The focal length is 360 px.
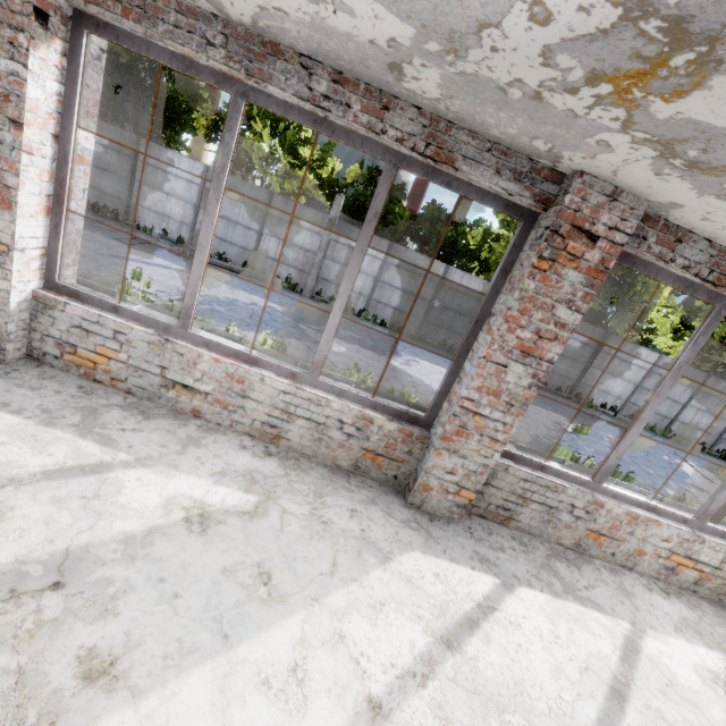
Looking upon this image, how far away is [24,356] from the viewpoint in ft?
11.3

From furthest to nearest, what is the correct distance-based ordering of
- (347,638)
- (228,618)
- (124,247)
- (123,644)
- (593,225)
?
(124,247) > (593,225) > (347,638) > (228,618) > (123,644)

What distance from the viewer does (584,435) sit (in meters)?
13.2

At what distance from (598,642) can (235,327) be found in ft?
28.6

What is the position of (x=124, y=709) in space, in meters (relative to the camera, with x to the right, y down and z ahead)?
(-1.04, 1.50, 1.57)

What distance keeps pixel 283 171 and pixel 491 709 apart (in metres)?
23.7

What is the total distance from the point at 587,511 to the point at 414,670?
2.63 m

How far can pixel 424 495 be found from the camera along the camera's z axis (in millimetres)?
3574

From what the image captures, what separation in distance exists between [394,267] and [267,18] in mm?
15275

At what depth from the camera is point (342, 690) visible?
6.40 ft

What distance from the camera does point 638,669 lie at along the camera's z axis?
2828 mm

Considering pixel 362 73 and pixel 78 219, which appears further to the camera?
pixel 78 219

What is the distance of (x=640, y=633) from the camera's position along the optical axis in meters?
3.21

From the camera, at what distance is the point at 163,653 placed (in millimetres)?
1803

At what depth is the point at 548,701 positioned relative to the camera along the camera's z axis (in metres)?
2.32

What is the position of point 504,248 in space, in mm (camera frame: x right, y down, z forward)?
(7556, -6100, 19422)

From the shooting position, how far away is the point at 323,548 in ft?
9.03

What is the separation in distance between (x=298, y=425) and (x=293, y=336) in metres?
7.67

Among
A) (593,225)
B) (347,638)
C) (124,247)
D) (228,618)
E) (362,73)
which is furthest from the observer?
(124,247)

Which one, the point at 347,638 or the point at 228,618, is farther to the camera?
the point at 347,638

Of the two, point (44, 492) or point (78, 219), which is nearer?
point (44, 492)

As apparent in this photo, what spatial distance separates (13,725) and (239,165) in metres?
25.6

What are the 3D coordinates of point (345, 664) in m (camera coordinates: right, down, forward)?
(-0.10, 1.72, 2.07)
